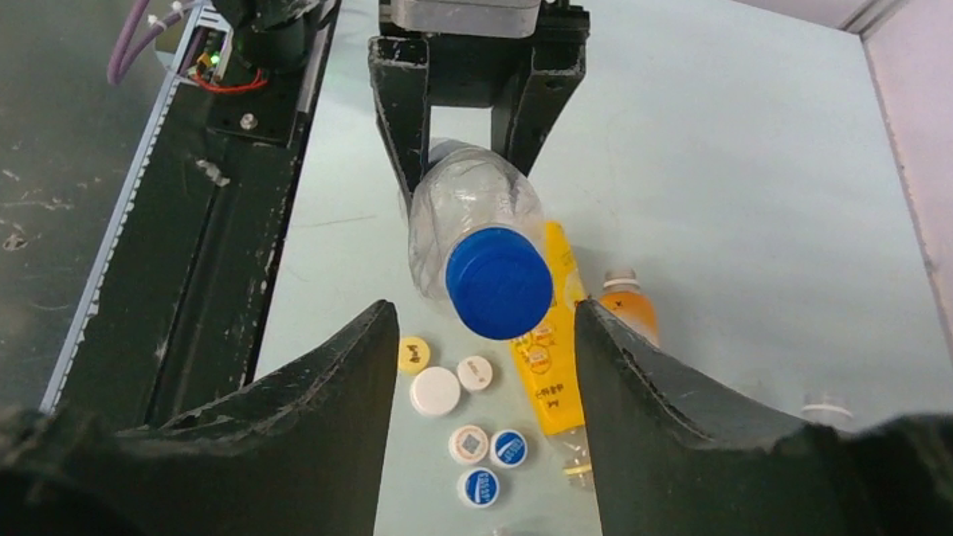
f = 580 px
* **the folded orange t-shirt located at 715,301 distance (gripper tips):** Not found
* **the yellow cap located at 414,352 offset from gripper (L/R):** 0.06 m left
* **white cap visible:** Yes
